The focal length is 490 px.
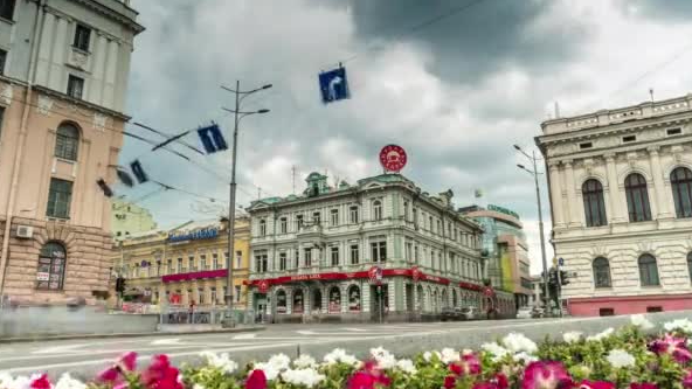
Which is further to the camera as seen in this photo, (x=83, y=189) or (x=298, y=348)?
(x=83, y=189)

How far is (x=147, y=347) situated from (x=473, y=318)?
38.7 meters

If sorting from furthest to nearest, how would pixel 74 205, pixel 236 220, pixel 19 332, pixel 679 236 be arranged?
pixel 236 220
pixel 679 236
pixel 74 205
pixel 19 332

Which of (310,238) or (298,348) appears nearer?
(298,348)

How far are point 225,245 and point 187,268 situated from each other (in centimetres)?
597

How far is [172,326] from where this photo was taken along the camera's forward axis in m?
26.4

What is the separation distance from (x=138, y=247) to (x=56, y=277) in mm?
37505

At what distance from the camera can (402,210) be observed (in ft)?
137

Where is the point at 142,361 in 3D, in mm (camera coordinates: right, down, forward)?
(-1106, 907, 2683)

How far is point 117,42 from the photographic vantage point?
2545 cm

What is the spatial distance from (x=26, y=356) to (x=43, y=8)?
64.8ft

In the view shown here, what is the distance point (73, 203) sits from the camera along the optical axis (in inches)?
886

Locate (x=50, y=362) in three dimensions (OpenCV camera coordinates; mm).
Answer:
(-3989, 2276, 6689)

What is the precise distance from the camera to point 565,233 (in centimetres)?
2954

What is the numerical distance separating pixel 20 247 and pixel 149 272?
120ft

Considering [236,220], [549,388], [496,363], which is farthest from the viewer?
[236,220]

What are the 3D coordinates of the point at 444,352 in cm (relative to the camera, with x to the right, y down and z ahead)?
(70, 111, 348)

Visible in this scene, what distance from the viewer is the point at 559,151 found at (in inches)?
1212

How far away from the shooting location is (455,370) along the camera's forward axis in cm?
285

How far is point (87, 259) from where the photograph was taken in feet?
73.0

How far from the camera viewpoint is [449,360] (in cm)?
324

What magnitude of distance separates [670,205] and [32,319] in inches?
1200

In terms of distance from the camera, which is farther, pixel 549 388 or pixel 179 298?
pixel 179 298
